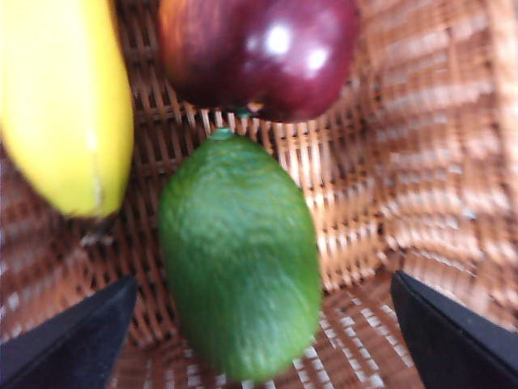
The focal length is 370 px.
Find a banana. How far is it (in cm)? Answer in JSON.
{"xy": [67, 113], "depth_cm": 11.1}
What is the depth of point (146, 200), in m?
0.16
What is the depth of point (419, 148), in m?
0.15
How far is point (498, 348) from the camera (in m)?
0.08
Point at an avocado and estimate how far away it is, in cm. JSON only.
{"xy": [236, 228], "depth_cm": 10.8}
